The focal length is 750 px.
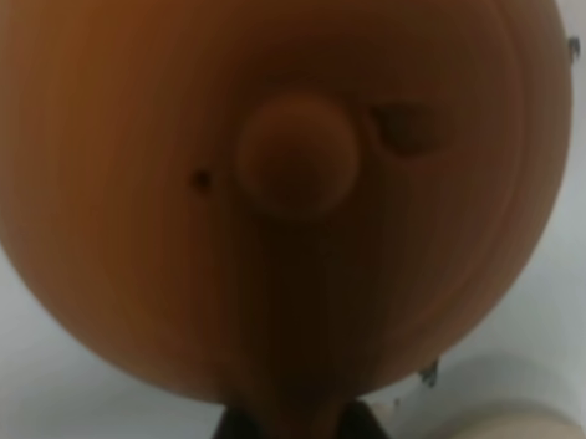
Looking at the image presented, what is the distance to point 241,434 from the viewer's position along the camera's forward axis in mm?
102

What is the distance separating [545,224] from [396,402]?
0.074 metres

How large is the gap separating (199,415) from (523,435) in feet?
0.375

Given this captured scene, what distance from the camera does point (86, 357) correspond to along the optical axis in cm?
18.3

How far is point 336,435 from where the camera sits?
0.338 feet

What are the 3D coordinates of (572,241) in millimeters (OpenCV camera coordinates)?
(93, 8, 255)

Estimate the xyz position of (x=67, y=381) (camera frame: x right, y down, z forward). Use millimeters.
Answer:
(-56, 40, 182)

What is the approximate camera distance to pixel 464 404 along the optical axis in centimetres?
24.5

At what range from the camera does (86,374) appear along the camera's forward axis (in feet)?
0.604

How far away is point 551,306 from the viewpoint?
25.6cm

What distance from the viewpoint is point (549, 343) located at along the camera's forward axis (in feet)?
0.848

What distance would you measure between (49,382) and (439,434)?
0.126m

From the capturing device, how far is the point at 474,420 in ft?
0.812

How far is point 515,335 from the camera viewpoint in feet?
0.821

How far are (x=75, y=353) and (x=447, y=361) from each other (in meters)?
0.118

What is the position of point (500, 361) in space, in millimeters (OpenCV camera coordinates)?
(68, 47, 249)
